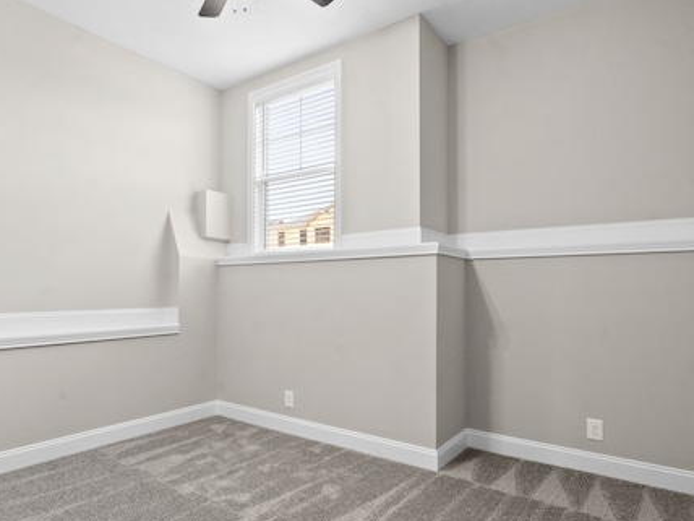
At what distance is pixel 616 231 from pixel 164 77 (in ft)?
11.8

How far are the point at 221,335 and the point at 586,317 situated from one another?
2801 mm

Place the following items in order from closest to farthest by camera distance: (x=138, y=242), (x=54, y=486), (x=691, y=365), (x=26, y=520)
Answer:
(x=26, y=520) → (x=54, y=486) → (x=691, y=365) → (x=138, y=242)

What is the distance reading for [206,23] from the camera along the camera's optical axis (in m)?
3.33

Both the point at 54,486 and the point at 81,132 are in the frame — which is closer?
the point at 54,486

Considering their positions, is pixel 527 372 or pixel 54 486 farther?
pixel 527 372

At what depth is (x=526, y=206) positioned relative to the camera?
3464mm

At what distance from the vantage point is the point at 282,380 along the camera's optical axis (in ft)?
12.0

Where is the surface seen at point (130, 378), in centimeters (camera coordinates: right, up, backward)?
(-168, -92, -331)

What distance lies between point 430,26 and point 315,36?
844mm

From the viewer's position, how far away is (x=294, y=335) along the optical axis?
3630mm

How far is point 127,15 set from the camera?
3140 mm

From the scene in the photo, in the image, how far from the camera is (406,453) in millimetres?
3060

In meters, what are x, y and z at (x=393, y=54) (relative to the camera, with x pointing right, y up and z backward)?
(0.31, 1.49, -3.50)

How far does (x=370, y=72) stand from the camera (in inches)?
142

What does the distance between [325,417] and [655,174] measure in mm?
2637

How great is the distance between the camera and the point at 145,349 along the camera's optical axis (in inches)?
135

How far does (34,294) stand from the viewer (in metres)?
2.85

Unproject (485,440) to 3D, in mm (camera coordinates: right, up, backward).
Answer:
(950, -1279, -3385)

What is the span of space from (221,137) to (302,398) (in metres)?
2.61

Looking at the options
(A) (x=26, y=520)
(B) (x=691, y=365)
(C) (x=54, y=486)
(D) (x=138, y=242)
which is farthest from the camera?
(D) (x=138, y=242)

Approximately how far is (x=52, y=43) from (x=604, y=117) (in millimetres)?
3753

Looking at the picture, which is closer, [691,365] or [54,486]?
[54,486]
